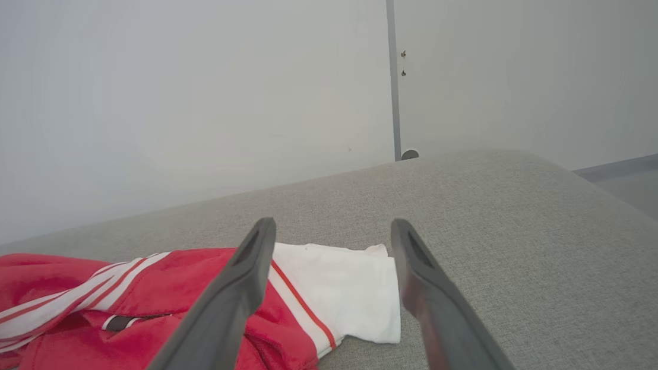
Depth of the pale wall at 187,81 from the viewer? I need it in cm. No need to be exact. Tell me briefly.
=> Estimated at 51 centimetres.
Which has the larger distance to the camera, the surface at 174,143 or the surface at 331,214? Tell me briefly.
=> The surface at 174,143, by depth.
How much farther away does the surface at 41,159 sit than the surface at 515,216? I need it in cm. No need to be exact. Tell me briefly.
=> About 25 centimetres.
Which one is more in the foreground, the surface at 485,309 or the surface at 36,205? Answer in a sentence.
=> That's the surface at 485,309.
